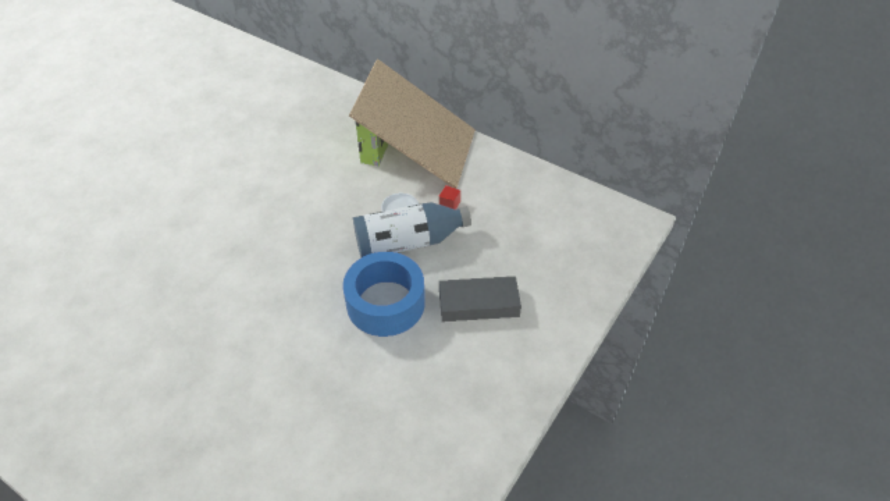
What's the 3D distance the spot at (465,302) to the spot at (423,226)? roughly 5.2 inches
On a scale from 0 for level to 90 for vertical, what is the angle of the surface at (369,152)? roughly 90°
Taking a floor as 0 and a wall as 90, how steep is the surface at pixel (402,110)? roughly 35°
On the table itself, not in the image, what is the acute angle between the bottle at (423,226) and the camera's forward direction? roughly 75°
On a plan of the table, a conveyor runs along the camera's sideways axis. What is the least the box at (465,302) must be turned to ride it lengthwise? roughly 4°
